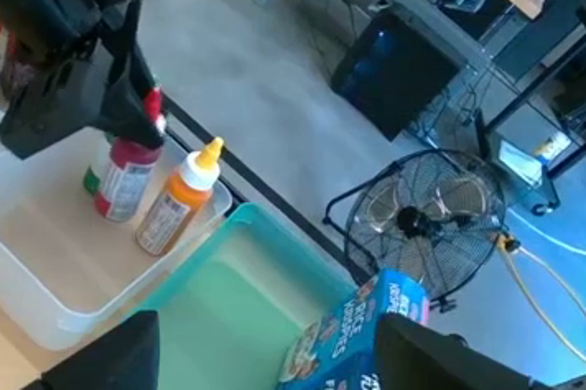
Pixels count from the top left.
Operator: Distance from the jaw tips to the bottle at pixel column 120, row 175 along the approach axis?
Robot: 29.7 centimeters.
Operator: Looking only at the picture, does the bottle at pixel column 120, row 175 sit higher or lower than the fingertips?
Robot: Higher.
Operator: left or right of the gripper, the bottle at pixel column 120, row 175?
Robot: Left.
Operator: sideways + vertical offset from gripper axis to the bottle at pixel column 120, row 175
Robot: 8.8 centimeters left / 3.6 centimeters down.
